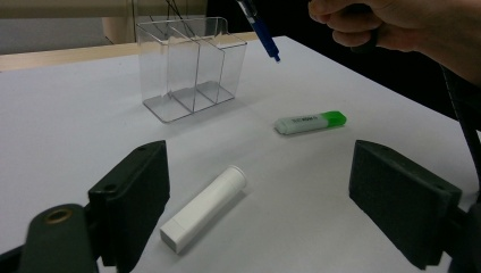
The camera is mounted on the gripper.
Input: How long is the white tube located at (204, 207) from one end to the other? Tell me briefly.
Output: The longest side of the white tube located at (204, 207) is approximately 0.090m.
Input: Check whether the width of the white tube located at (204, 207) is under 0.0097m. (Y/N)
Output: N
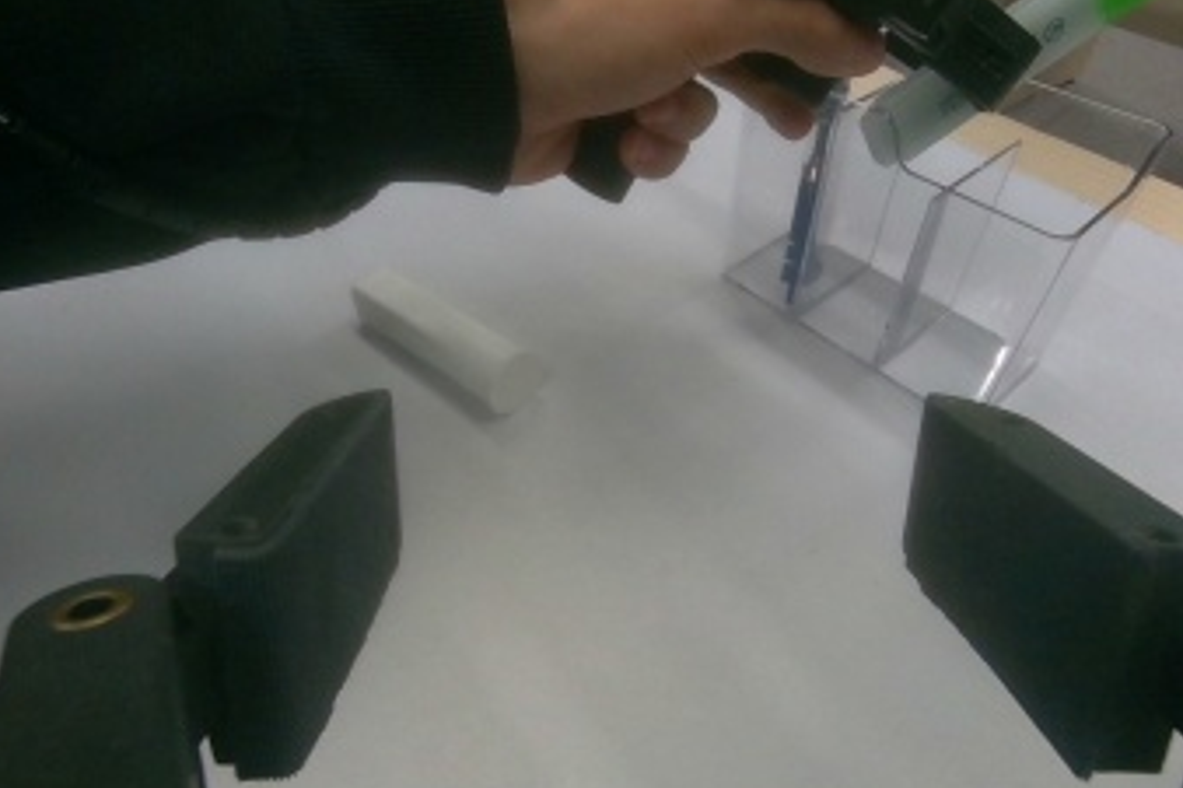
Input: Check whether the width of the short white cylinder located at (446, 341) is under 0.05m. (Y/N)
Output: Y
